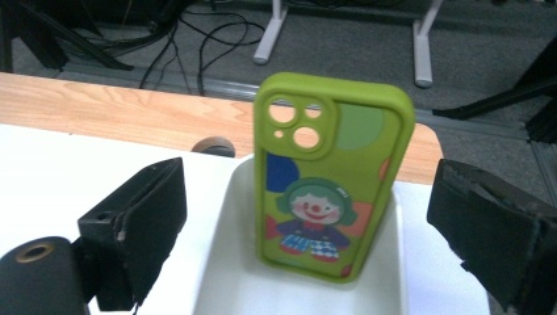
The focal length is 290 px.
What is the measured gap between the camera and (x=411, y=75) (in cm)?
131.1

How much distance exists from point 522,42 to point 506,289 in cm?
190.5

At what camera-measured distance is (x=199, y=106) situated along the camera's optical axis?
1.176ft

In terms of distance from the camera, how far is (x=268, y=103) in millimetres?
136

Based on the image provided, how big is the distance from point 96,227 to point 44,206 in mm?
266

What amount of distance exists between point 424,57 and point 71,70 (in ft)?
5.454

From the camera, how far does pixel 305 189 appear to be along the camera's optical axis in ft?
0.545

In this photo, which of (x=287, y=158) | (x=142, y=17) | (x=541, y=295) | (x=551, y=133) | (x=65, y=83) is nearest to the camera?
(x=541, y=295)

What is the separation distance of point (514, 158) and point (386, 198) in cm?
121.1

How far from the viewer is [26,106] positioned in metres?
0.360

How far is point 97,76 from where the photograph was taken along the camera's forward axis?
4.330 ft

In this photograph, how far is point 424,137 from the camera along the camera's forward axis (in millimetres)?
332

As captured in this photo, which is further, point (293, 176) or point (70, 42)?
point (70, 42)

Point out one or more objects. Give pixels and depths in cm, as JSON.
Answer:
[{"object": "green phone case", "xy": [335, 177], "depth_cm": 15.7}, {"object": "white tray", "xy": [263, 290], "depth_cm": 21.4}]

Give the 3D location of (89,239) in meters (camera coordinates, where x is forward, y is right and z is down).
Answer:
(0.061, -0.040, 0.018)

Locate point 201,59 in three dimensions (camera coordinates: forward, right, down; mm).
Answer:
(1393, -371, -480)

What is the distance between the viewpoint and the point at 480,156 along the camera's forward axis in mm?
1054

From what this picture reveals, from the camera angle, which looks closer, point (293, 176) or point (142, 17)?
point (293, 176)
